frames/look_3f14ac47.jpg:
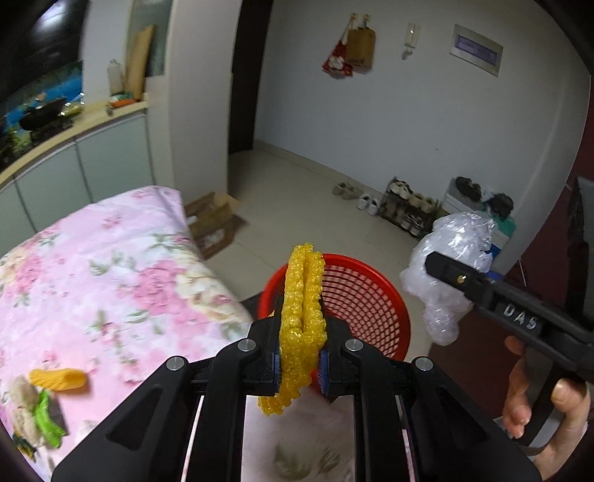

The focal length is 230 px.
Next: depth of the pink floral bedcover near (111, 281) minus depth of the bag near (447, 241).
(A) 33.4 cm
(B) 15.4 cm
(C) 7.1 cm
C
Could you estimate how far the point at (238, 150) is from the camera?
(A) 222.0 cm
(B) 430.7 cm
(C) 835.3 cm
A
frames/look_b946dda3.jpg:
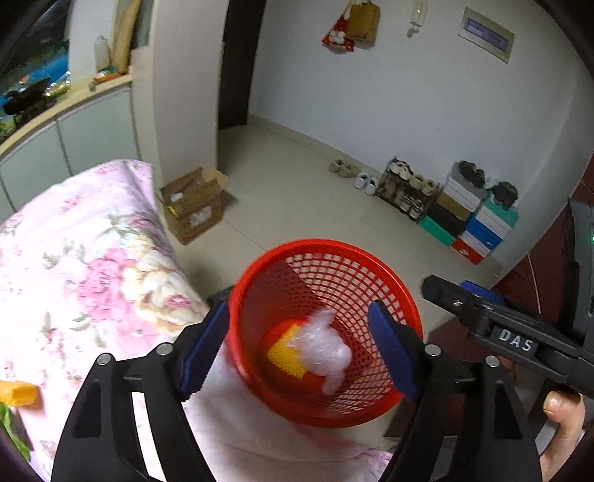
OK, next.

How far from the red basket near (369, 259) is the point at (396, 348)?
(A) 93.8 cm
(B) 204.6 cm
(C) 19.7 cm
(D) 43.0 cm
C
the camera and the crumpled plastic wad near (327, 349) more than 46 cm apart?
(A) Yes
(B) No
B
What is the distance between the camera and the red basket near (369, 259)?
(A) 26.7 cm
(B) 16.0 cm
A
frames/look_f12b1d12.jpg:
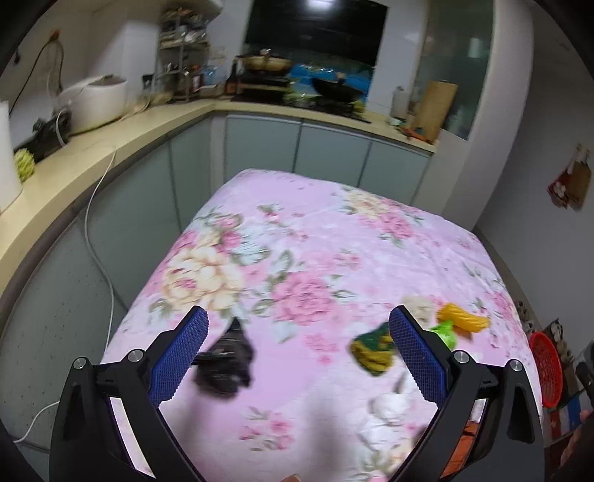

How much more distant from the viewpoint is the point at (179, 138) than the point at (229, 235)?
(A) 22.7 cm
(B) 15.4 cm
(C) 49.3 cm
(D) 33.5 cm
D
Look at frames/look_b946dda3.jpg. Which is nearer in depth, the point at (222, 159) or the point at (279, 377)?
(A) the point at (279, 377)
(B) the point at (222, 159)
A
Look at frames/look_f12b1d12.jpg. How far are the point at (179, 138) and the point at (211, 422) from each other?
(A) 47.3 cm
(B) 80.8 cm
B
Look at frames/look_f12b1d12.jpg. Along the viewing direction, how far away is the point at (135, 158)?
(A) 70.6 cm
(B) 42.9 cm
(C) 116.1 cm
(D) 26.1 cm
B
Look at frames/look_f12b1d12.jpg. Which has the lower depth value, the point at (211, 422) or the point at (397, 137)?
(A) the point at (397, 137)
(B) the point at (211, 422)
B
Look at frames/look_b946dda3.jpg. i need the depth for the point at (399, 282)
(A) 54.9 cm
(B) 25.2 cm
B
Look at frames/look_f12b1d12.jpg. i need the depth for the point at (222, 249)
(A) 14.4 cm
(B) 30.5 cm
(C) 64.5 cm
B
